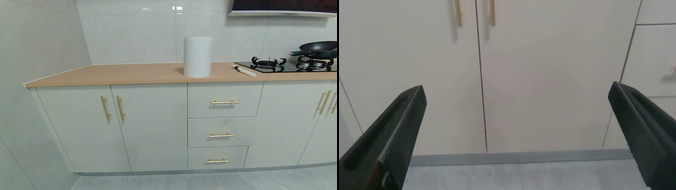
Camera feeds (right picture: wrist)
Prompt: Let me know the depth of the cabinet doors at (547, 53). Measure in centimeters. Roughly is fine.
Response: 65

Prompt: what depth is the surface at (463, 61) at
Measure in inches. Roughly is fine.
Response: 26

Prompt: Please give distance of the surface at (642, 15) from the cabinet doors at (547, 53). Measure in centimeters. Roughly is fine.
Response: 24

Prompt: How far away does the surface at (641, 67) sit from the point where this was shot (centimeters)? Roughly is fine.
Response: 69

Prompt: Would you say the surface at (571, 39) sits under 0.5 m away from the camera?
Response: no

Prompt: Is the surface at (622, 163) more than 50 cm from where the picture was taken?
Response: yes

